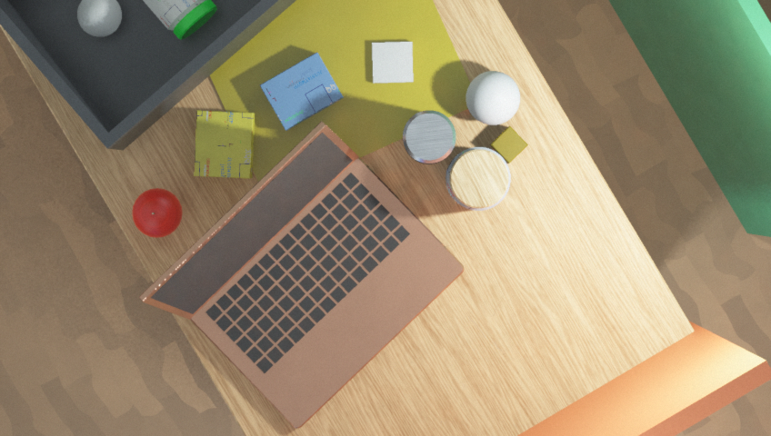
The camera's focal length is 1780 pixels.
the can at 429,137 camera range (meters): 2.19
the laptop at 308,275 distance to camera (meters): 2.31
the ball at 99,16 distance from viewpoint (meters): 2.26
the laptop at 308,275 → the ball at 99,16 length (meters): 0.43
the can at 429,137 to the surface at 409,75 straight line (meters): 0.14
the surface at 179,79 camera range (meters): 2.20
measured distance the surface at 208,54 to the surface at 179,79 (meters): 0.05
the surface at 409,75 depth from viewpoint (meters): 2.31
